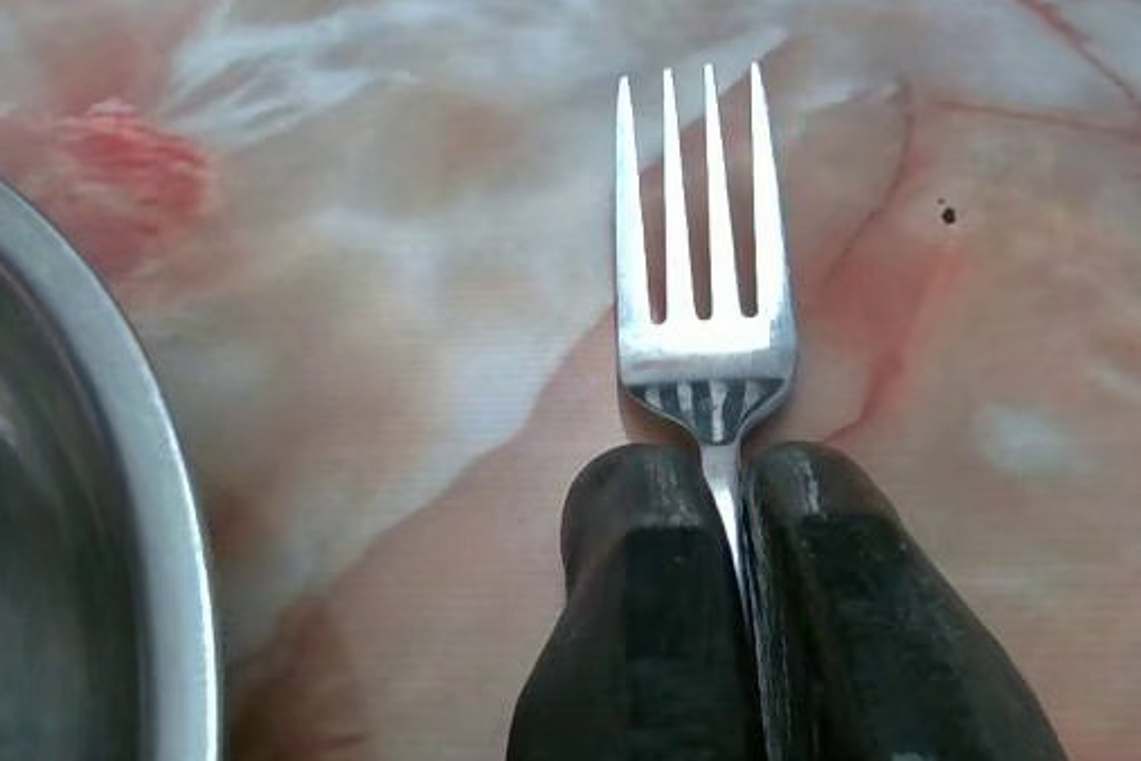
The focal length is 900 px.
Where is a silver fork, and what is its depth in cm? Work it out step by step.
Location: (716, 374)
Edge pixels: (617, 328), (792, 325)
Span in pixels = √((792 - 617)² + (328 - 325)²) = 175 px
Physical span ≈ 2.1 cm
Depth = focal length × physical span / span in pixels = 900 × 2.1 / 175 = 10.8 cm
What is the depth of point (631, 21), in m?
0.157
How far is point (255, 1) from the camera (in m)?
0.161
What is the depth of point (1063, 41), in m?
0.158
